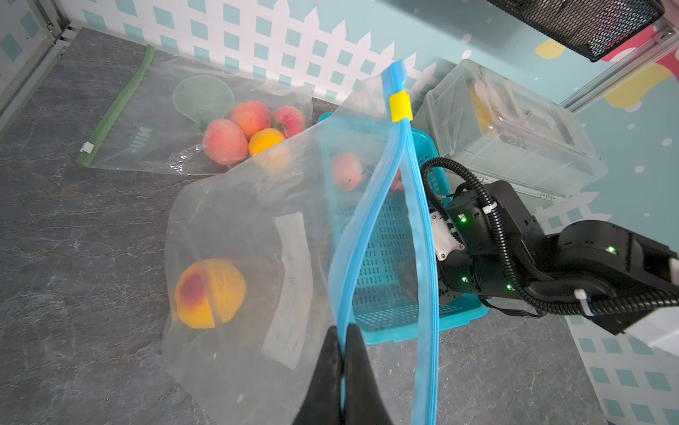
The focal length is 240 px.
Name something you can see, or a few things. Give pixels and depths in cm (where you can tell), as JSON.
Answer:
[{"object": "yellow-orange peach", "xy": [208, 293]}, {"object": "green zipper", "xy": [119, 105], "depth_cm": 39.2}, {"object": "clear zip-top bag", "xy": [256, 205]}]

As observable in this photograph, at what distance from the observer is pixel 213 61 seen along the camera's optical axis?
0.529m

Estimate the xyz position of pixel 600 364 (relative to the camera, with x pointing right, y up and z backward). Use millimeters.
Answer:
(612, -355, -564)

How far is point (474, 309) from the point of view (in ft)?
1.214

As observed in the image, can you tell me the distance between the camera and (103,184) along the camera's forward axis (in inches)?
13.35

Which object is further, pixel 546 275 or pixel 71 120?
pixel 71 120

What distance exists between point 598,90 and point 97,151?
43.87 inches

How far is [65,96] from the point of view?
14.50 inches

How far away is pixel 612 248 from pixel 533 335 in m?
0.463

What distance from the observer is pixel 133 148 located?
374 millimetres

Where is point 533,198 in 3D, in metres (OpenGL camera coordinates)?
(0.503, 0.018, -0.625)

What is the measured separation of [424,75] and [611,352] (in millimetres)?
756

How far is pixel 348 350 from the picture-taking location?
79mm

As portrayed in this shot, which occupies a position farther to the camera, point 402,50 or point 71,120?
point 402,50

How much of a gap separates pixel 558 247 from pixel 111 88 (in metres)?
0.659

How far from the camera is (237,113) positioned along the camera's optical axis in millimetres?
422

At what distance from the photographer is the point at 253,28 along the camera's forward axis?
483mm

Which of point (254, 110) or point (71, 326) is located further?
point (254, 110)
